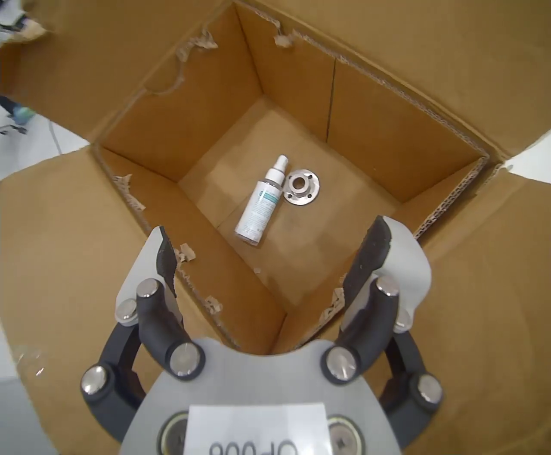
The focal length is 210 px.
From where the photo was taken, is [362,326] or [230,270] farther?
[230,270]

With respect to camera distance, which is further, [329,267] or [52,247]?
[329,267]

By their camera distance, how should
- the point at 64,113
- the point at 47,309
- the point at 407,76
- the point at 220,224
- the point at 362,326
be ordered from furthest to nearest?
the point at 220,224 > the point at 64,113 > the point at 47,309 > the point at 407,76 > the point at 362,326

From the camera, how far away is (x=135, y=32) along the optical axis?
0.177m

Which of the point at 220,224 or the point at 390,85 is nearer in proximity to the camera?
the point at 390,85

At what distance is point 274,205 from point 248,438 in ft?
0.885

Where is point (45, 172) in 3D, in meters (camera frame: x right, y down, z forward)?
(-0.219, -0.051, 0.193)

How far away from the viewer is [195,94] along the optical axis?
0.260 metres

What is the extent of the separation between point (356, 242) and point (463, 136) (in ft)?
0.587

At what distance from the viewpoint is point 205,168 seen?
0.359 metres

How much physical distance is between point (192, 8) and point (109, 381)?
291mm

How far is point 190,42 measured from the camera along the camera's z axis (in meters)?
0.209

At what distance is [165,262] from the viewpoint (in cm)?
9.8

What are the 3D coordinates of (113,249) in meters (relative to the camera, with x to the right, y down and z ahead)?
(-0.136, 0.024, 0.182)

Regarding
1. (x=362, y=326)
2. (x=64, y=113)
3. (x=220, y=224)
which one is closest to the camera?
(x=362, y=326)

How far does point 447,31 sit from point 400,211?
0.617 ft

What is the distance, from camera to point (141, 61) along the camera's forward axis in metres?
0.197

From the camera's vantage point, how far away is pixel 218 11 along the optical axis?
0.660 ft

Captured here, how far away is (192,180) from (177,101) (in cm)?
13.7

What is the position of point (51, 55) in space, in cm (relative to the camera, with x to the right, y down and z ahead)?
(-18.0, -14.1, 15.3)

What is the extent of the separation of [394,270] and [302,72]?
0.223m

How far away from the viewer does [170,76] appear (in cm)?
22.2

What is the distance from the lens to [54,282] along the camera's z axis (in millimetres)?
167
